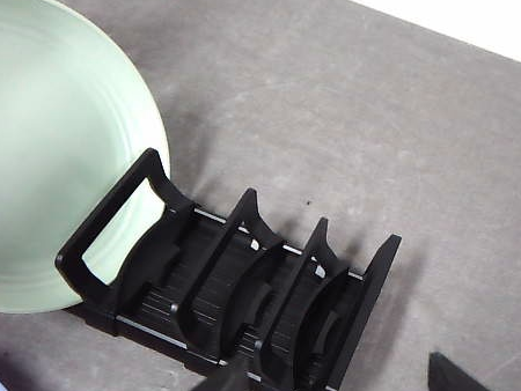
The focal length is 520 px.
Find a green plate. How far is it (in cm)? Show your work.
Pixel: (39, 145)
Endpoints: (63, 5), (63, 308)
Size in pixels = 308 - 5 = 303 px
True size ≈ 19.3 cm
Depth = focal length * true size / size in pixels = 520 * 19.3 / 303 = 33.1 cm
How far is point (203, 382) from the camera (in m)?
0.105
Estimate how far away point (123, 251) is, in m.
0.379
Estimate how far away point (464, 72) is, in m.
0.567
